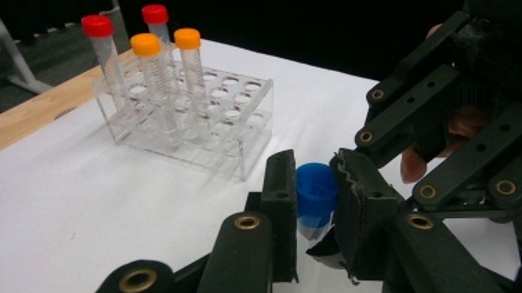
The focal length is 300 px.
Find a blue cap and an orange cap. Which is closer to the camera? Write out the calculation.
Blue cap: at (314, 176), depth: about 10.0 cm
Orange cap: at (145, 44), depth: about 23.8 cm
Depths: 10.0 < 23.8
Closer: blue cap
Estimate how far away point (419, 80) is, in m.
0.14
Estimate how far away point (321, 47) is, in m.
1.00
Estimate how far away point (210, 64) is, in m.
0.47
